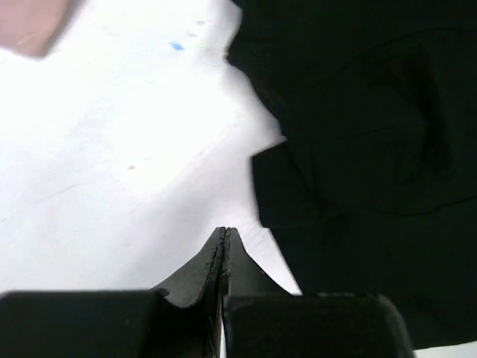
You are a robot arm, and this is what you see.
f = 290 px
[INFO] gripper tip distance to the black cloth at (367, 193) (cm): 9.3
